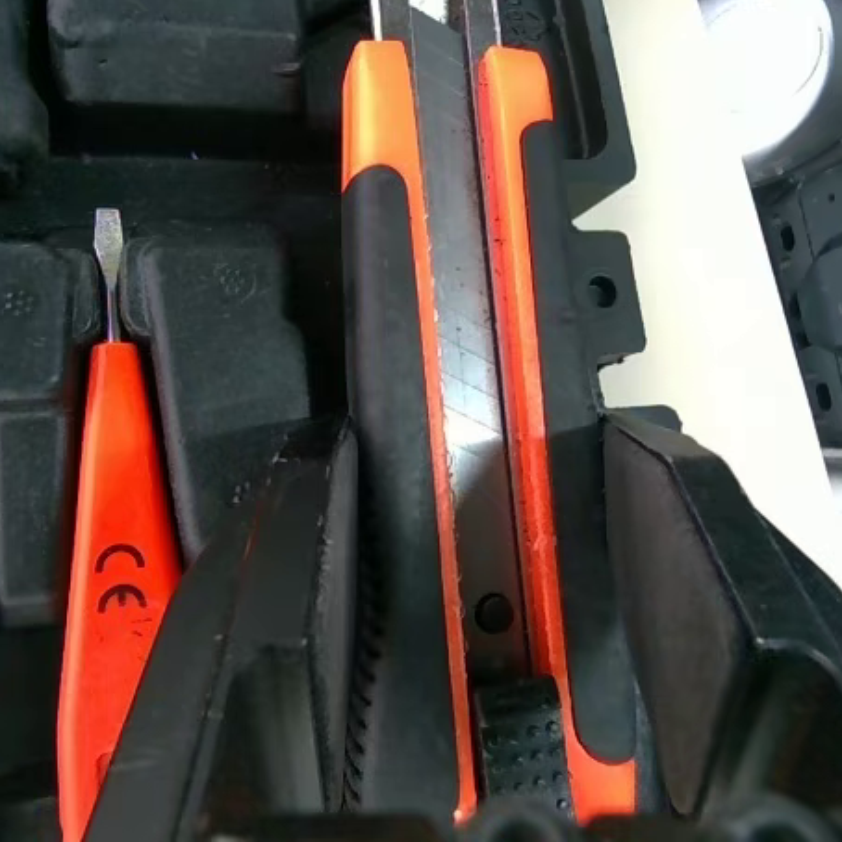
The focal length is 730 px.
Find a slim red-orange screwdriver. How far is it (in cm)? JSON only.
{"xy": [125, 574], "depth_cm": 8.5}
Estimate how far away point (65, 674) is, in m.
0.082
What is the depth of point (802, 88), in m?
0.305
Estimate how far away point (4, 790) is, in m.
0.087
